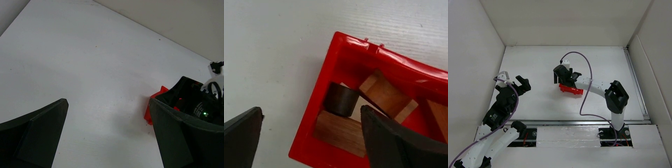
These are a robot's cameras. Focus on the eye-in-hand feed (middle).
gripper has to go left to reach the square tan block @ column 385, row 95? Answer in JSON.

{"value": false}

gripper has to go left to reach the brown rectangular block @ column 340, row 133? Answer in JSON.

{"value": false}

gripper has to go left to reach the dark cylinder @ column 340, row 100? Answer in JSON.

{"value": false}

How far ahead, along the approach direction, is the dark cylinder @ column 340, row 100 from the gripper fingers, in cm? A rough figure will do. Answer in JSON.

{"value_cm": 5}

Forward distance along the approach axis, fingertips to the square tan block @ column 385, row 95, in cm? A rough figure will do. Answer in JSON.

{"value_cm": 5}

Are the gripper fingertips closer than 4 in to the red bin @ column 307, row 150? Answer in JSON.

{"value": true}

